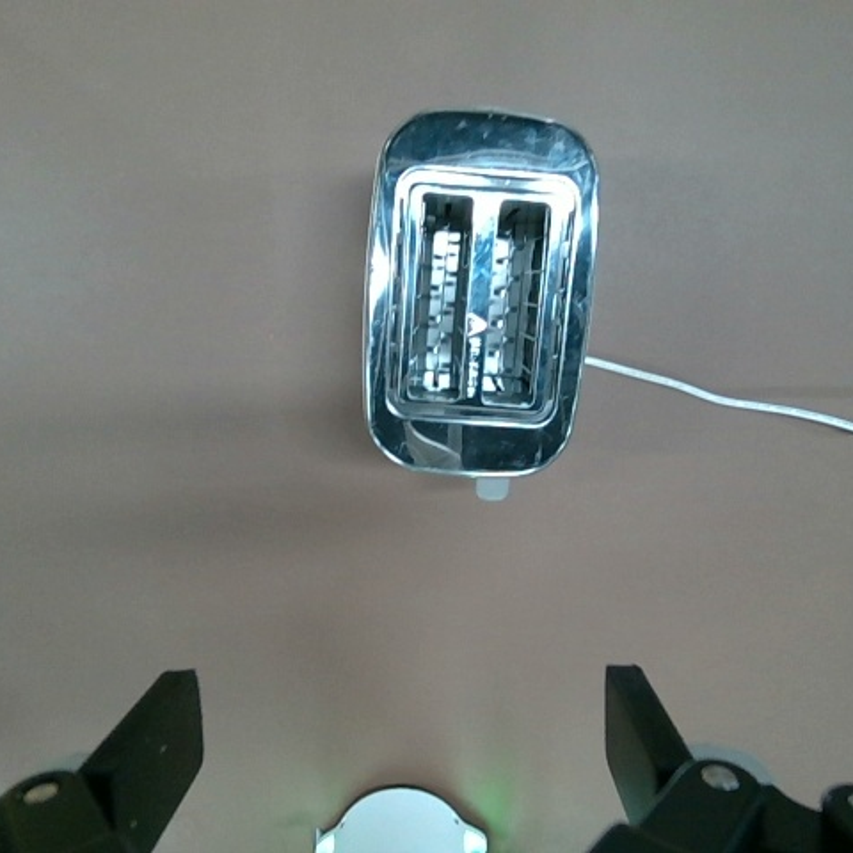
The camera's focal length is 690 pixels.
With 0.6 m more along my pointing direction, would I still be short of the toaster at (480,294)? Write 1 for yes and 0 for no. 0
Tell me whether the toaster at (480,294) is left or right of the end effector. right
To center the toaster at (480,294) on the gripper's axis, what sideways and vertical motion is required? right 0.036 m, then up 0.116 m
